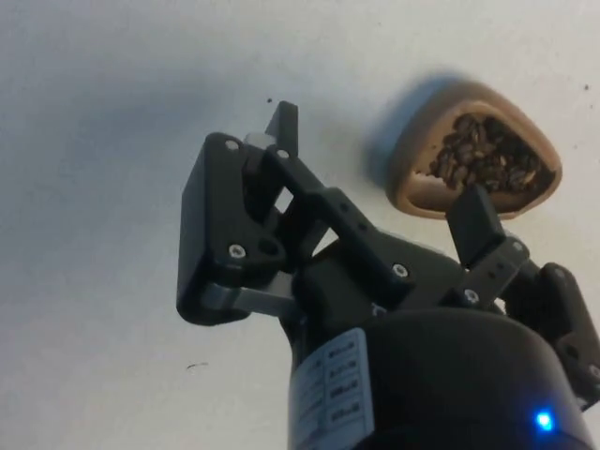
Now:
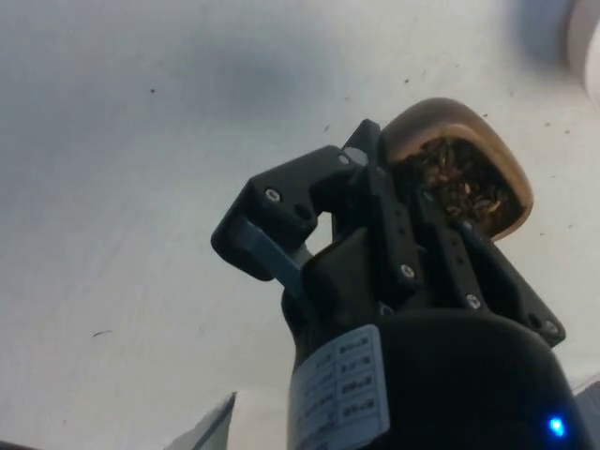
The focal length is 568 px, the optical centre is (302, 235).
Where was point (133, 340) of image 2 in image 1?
[229, 375]
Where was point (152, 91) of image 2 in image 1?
[269, 100]
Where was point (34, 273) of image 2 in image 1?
[127, 300]
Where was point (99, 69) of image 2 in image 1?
[210, 74]
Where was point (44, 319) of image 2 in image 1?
[136, 348]
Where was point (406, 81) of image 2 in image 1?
[588, 87]
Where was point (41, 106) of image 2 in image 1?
[142, 117]
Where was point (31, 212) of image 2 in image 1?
[127, 235]
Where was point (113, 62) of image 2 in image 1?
[227, 65]
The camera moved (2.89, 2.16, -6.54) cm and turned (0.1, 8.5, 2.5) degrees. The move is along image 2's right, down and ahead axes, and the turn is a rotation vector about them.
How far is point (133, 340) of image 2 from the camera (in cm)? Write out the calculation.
Match in image 1: (229, 375)
Lens distortion: small
Without the rotation = (229, 375) rotated by (-0.1, -8.5, -2.5) degrees = (147, 385)
Shift in y = 385 − 340 = 45 px
Pixels from centre = 385 − 235 = 150 px
Depth = (focal length × move down − pixels from centre × move ahead) ÷ shift = (568 × 2.16 − 150 × (-6.54)) ÷ 45 = (1226.88 − (-981)) ÷ 45 = 2207.88 ÷ 45 = 49.1 cm
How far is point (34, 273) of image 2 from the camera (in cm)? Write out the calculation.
Match in image 1: (127, 300)
Lens distortion: small
Without the rotation = (127, 300) rotated by (-0.1, -8.5, -2.5) degrees = (33, 315)
Shift in y = 315 − 273 = 42 px
Pixels from centre = 315 − 235 = 80 px
Depth = (focal length × move down − pixels from centre × move ahead) ÷ shift = (568 × 2.16 − 80 × (-6.54)) ÷ 42 = (1226.88 − (-523.2)) ÷ 42 = 1750.08 ÷ 42 = 41.7 cm
